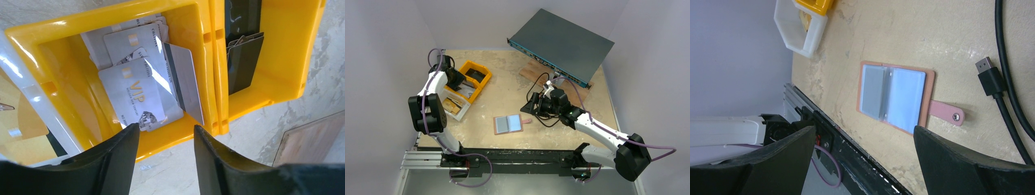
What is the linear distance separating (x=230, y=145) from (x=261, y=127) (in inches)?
2.94

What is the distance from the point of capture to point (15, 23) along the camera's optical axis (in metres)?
0.14

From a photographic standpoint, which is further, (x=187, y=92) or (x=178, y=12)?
(x=187, y=92)

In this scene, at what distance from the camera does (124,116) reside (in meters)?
0.21

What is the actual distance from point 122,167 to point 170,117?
0.14m

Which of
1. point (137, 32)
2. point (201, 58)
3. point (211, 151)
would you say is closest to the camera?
point (211, 151)

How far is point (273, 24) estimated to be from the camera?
0.20 meters

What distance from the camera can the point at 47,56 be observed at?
10.6 cm

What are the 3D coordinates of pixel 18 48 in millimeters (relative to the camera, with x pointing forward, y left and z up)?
(92, 84, 27)

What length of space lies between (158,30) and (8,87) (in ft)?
0.47

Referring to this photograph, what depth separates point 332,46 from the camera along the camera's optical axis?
0.32 metres

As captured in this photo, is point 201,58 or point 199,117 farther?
point 199,117

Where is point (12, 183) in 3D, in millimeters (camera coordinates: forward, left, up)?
(35, 33, -17)

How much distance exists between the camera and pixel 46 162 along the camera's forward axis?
197 mm

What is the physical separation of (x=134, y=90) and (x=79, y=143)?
3.21 inches

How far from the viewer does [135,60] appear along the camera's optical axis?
181 mm

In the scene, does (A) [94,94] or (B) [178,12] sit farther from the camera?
(A) [94,94]

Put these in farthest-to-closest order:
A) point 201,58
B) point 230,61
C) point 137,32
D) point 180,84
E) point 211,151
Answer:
point 230,61
point 180,84
point 137,32
point 201,58
point 211,151

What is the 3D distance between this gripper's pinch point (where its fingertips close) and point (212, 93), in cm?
5.3

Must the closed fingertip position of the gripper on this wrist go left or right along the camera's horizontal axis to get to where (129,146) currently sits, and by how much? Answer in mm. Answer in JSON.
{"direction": "left", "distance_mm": 22}

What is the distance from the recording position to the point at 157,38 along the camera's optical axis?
18.1cm

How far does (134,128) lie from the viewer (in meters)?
0.13

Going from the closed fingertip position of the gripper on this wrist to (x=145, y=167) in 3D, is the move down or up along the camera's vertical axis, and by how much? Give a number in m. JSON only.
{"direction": "down", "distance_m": 0.088}

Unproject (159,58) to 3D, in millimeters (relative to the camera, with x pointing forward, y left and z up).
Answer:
(190, 17, 44)

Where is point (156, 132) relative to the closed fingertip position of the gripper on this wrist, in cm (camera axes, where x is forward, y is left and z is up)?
(7.9, 1.7, -1.9)

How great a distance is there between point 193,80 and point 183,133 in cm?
9.0

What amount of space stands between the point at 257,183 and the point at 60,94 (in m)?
0.12
